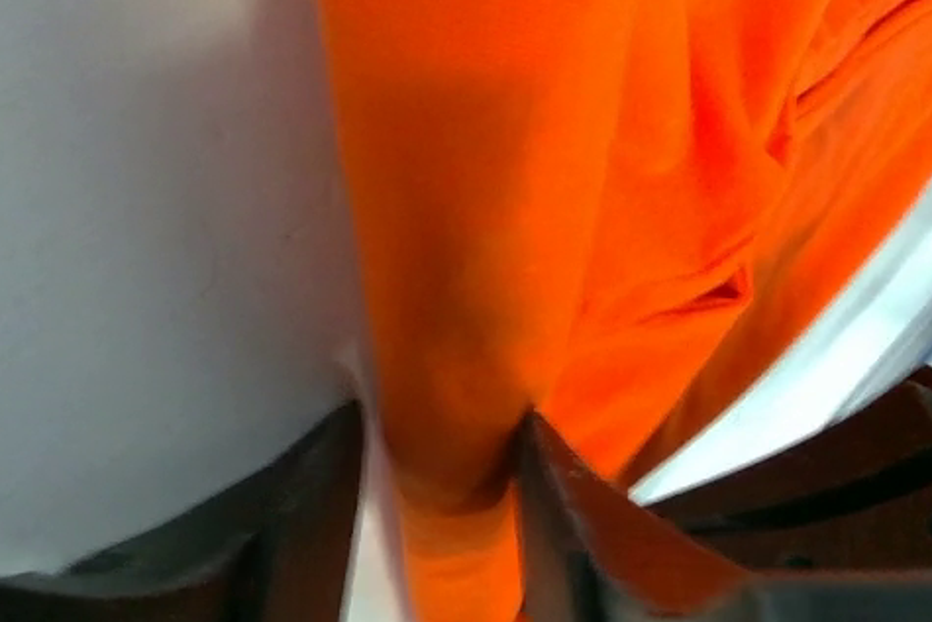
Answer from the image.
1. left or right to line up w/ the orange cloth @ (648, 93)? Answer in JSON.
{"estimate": "right"}
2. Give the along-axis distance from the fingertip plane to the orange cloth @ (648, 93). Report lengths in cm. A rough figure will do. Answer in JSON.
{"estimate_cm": 4}
